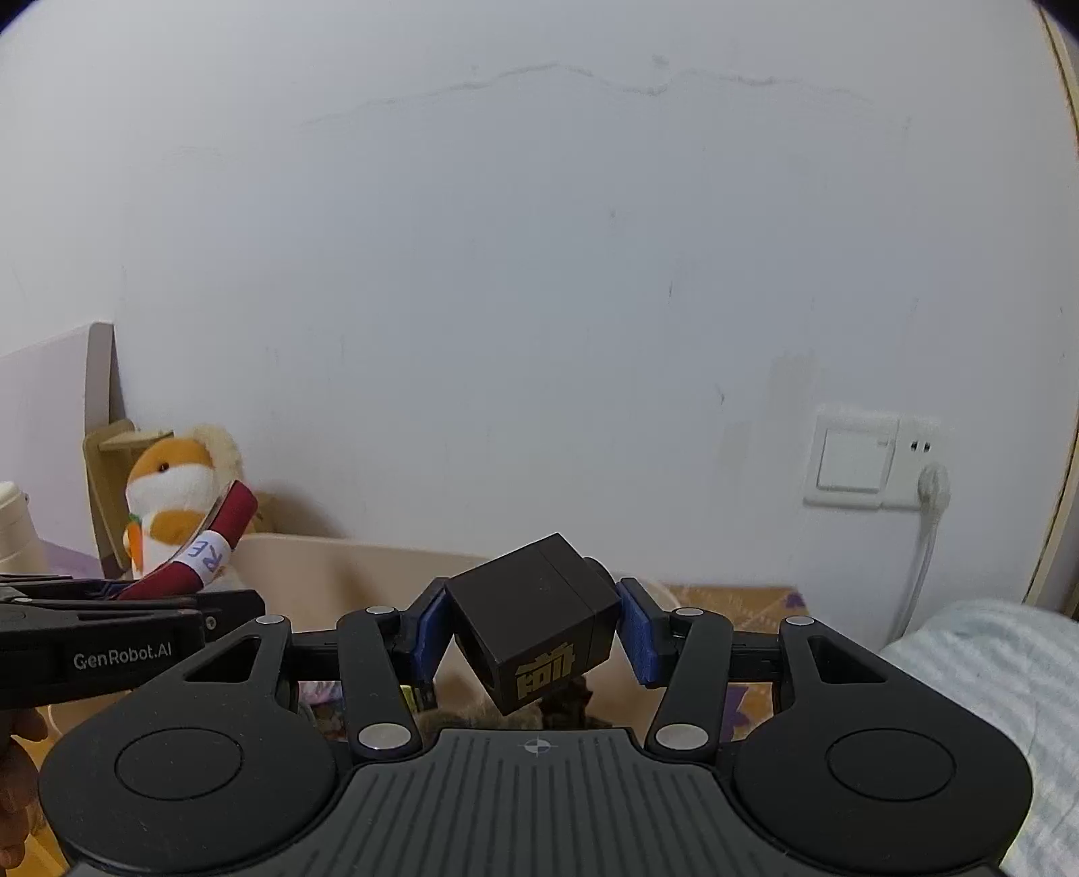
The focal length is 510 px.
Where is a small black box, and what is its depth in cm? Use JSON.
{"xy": [537, 613], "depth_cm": 11.7}
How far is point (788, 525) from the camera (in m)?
0.426
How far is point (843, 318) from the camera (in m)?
0.354
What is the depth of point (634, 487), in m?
0.436
